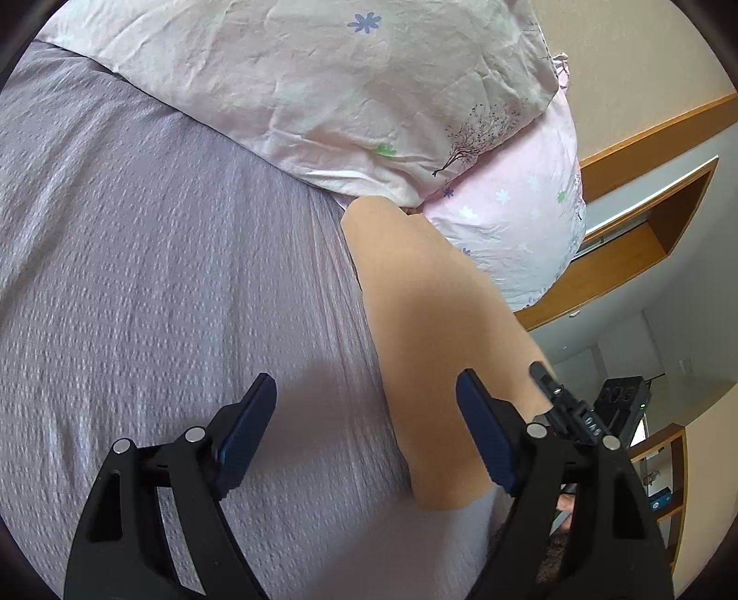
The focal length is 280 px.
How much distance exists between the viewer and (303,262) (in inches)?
7.63

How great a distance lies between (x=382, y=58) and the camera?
14.2 centimetres

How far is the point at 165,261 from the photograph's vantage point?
0.347 feet

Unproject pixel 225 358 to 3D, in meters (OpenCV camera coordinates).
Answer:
(-0.063, 0.026, 0.115)

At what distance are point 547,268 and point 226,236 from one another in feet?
1.796

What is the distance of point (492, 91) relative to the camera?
196 mm

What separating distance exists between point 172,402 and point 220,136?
184 mm

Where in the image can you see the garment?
(429, 323)

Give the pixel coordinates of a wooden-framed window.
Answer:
(646,231)

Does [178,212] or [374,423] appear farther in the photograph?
[374,423]

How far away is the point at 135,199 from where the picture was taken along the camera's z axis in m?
0.098

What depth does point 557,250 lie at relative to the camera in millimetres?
449

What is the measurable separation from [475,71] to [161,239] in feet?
0.851

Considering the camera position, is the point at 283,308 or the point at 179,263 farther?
the point at 283,308

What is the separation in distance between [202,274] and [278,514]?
0.388 ft

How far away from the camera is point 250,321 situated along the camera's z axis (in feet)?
0.447

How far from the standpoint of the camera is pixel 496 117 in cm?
23.1

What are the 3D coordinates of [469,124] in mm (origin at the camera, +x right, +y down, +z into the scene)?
(100, -173, 228)
